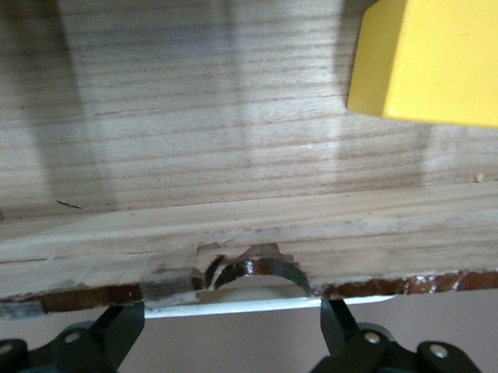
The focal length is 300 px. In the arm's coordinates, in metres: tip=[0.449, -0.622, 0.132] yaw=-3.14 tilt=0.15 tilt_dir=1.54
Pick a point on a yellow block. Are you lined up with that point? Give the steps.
Yellow block: at (426, 62)
Where the gripper would land: (232, 303)
Error right in the picture ≈ 0.076 m
Error up in the picture ≈ 0.118 m
Picture right, in the arm's axes = (cos(yaw), sin(yaw)) = (cos(-3.14), sin(-3.14)) = (-1.000, -0.002)
Picture up, in the arm's axes = (-sin(yaw), cos(yaw)) = (0.002, -1.000)
Move = error right · picture right + error up · picture up = 0.076 · (-1.000, -0.002) + 0.118 · (0.002, -1.000) = (-0.076, -0.118) m
Goal = tip + move = (0.449, -0.622) + (-0.076, -0.118) = (0.373, -0.740) m
Length of the move = √((-0.076)² + (-0.118)²) = 0.140 m
Lined up (within 0.02 m)? 0.140 ≥ 0.02, so no
